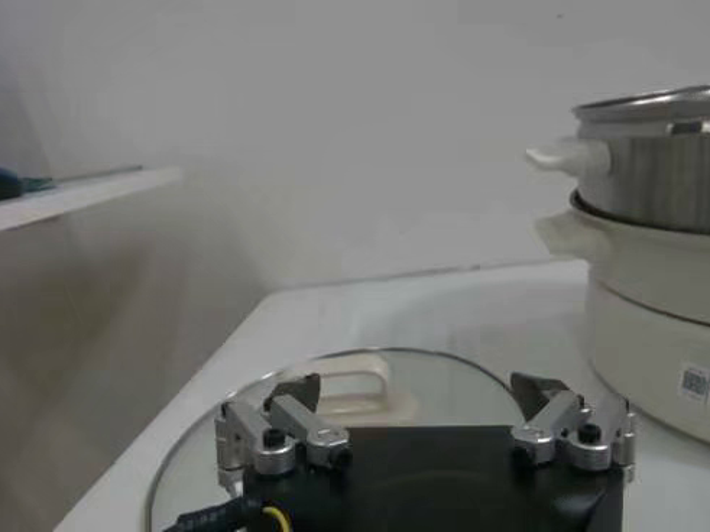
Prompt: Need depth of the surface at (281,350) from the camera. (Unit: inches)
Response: Somewhere near 21.5 in.

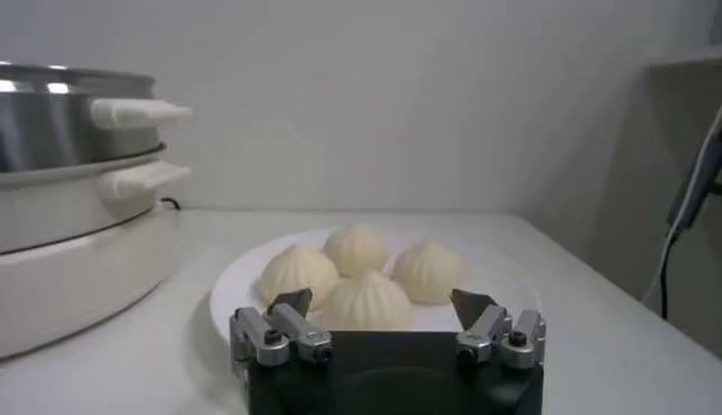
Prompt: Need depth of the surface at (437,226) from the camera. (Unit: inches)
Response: Somewhere near 25.9 in.

